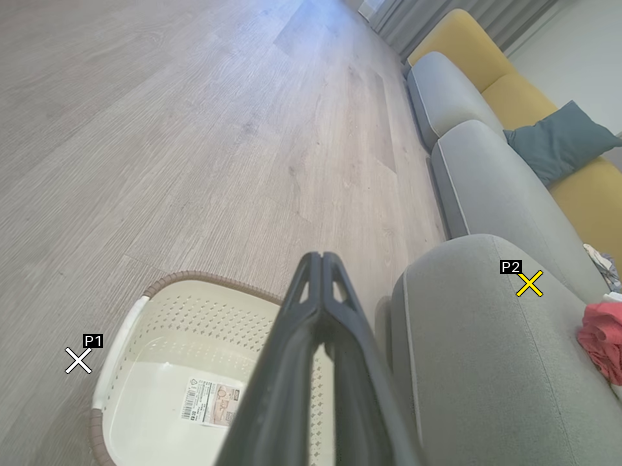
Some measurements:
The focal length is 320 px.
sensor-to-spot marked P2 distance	21.6 inches
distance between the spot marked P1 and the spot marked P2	27.8 inches
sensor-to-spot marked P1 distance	16.5 inches
